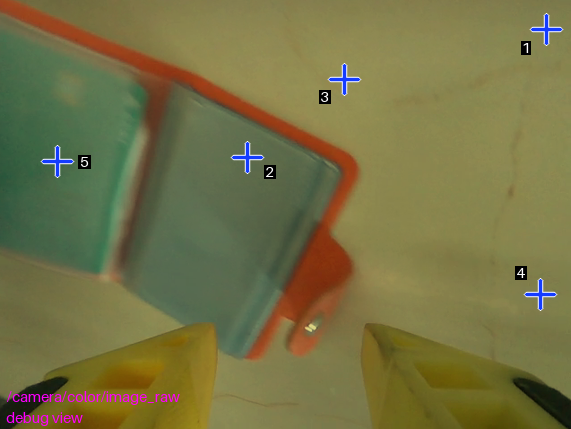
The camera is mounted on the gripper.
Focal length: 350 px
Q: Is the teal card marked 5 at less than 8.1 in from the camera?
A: Yes.
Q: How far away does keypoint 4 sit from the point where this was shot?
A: About 4.4 in from the camera.
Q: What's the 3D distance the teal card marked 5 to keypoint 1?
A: That's roughly 6.6 in.
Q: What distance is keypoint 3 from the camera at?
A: 4.5 in, roughly.
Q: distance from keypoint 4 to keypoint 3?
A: 3.7 in
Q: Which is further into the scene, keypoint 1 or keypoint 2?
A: Looks like keypoint 2.
